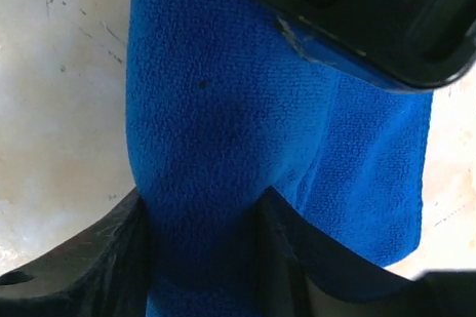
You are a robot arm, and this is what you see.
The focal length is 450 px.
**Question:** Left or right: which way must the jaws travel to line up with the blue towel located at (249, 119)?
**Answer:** right

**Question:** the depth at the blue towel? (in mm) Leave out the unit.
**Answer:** 115

